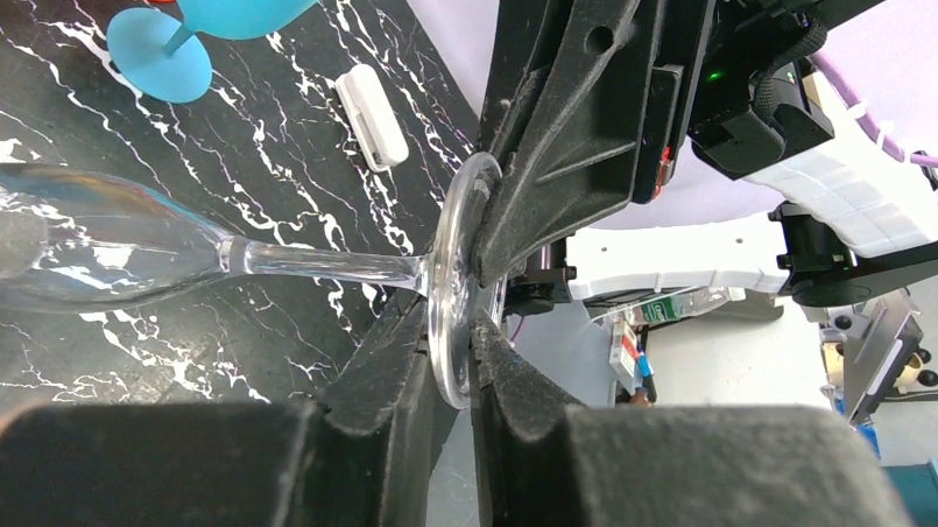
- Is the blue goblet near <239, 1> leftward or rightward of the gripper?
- left
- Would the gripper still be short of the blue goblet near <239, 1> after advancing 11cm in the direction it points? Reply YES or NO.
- YES
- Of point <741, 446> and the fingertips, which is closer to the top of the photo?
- the fingertips
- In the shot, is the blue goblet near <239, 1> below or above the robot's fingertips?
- above
